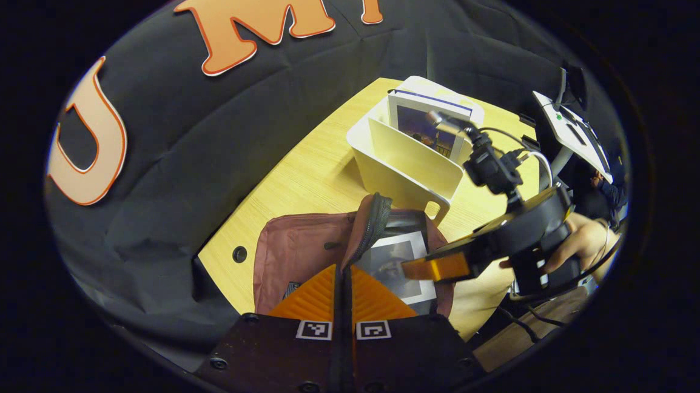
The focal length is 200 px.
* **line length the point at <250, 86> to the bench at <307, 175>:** 30.4 centimetres
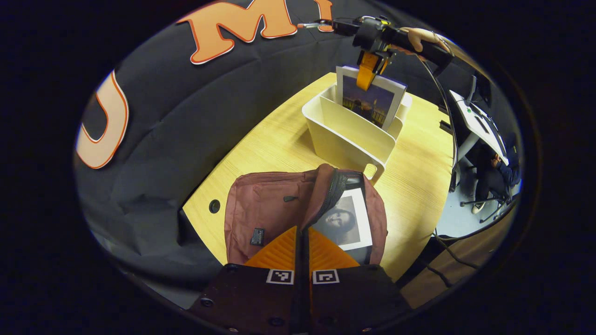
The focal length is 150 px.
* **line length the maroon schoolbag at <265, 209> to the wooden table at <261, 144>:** 26.9 centimetres
